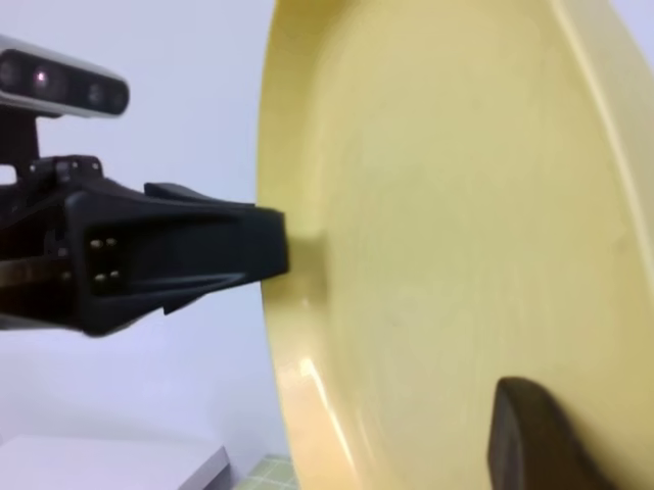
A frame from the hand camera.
* **depth to the surface at (216,123):** 698 millimetres
* **sensor-to-surface at (127,408) distance:** 1109 millimetres
* **excess range of the surface at (108,428) relative to the surface at (111,62):** 417 millimetres
* **the surface at (202,311) camera depth:** 894 millimetres
* **depth reading for the surface at (187,131):** 727 millimetres
* **distance camera to the surface at (89,430):** 1204 millimetres
* **real distance the surface at (187,131) to the surface at (111,62):** 129 millimetres
* **3D dist the surface at (108,428) to the surface at (202,311):** 424 millimetres
